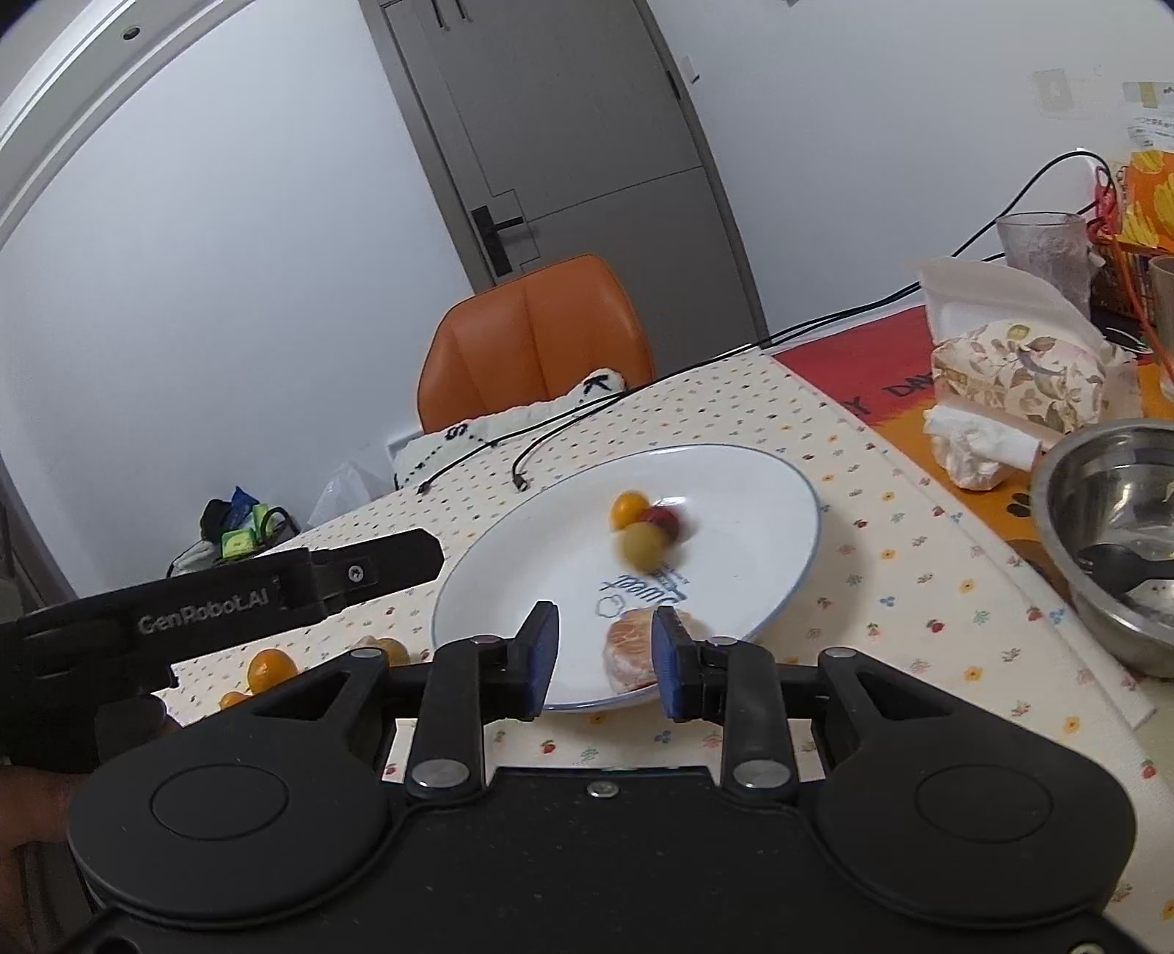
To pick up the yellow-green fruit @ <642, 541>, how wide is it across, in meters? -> 0.026 m
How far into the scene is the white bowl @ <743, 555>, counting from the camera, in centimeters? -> 27.7 cm
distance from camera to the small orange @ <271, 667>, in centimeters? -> 30.5 cm
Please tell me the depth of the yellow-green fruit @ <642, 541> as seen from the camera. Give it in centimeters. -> 29.5 cm
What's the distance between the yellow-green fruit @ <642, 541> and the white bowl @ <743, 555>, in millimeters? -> 55 mm
